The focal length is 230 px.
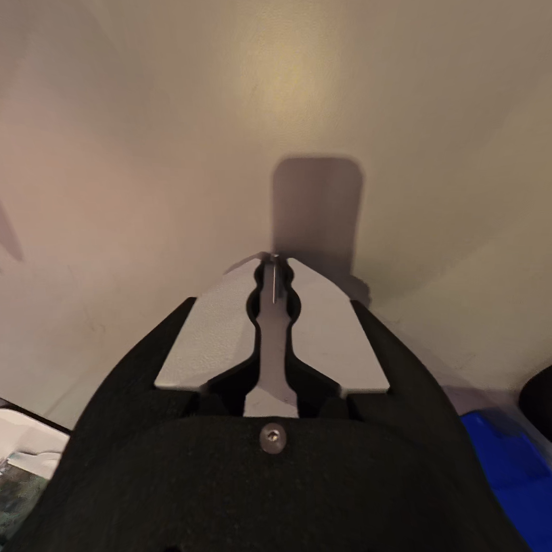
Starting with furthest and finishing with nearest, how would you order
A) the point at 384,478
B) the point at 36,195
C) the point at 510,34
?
the point at 36,195 > the point at 510,34 > the point at 384,478

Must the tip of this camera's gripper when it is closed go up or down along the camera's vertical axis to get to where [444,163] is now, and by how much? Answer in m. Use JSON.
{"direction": "up", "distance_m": 0.048}

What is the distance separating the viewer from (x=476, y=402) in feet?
0.631

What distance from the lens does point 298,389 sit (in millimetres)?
75

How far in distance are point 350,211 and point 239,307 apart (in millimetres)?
84

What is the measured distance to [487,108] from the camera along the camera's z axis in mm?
103

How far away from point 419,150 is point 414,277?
0.235ft

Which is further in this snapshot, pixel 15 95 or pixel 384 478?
pixel 15 95

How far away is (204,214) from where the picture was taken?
0.137m

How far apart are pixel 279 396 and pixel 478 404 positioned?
0.547 feet

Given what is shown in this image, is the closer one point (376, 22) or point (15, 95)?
point (376, 22)

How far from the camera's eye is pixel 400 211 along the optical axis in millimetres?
127

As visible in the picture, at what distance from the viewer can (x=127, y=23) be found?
0.100 meters

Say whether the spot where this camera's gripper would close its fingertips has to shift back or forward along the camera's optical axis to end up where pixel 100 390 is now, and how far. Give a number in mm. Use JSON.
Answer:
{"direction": "back", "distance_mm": 83}

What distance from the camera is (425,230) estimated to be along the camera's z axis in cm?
13.0

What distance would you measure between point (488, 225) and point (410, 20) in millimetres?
102

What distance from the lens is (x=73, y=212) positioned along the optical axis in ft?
0.471

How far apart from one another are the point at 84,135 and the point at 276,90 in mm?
103

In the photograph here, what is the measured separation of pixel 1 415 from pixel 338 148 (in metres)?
0.444

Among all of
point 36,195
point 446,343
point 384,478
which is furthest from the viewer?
point 446,343

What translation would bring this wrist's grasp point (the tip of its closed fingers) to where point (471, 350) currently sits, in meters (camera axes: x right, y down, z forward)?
(0.142, 0.061, 0.023)

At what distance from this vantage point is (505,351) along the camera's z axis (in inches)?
6.48

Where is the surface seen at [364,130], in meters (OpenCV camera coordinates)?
(0.042, -0.069, 0.111)

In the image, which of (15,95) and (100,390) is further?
(15,95)

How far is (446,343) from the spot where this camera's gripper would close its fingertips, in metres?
0.137

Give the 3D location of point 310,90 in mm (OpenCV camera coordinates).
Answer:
(16, -84, 105)

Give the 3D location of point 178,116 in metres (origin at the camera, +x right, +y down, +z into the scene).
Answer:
(-0.048, -0.079, 0.114)
